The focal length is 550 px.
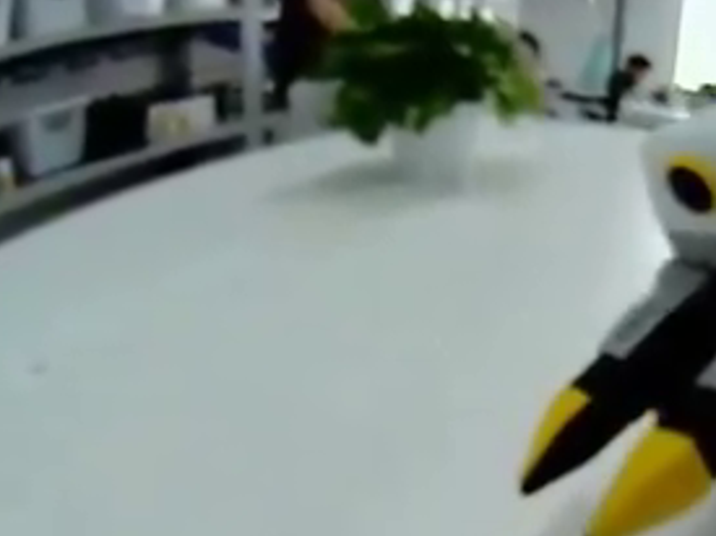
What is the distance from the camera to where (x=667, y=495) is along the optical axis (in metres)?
0.149

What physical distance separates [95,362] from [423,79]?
0.573 metres

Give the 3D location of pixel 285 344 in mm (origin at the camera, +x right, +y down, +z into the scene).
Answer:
(-54, 54, 403)

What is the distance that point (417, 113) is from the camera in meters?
0.790

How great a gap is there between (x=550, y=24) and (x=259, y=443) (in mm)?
5334

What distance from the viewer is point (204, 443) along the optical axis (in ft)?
0.993

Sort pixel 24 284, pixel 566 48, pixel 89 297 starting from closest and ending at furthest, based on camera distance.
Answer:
pixel 89 297 < pixel 24 284 < pixel 566 48

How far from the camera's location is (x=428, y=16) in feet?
2.527

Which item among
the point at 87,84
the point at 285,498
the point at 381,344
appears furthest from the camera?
the point at 87,84

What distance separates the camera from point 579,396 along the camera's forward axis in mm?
207

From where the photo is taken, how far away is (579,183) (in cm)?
83.6

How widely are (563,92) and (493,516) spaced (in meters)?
2.044

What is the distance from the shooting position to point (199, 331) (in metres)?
0.439

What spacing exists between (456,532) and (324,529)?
62mm

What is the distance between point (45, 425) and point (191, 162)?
102.53 inches

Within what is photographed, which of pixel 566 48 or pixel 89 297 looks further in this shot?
pixel 566 48

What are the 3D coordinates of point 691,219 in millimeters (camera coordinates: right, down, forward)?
(128, -25, 192)

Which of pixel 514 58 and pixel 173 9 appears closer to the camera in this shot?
pixel 514 58

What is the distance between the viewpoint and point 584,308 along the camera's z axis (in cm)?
42.1

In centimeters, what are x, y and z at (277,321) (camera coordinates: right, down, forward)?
(-6.5, 4.0, 44.1)

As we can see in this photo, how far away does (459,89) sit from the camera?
768 mm

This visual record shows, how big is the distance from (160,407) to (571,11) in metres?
5.295
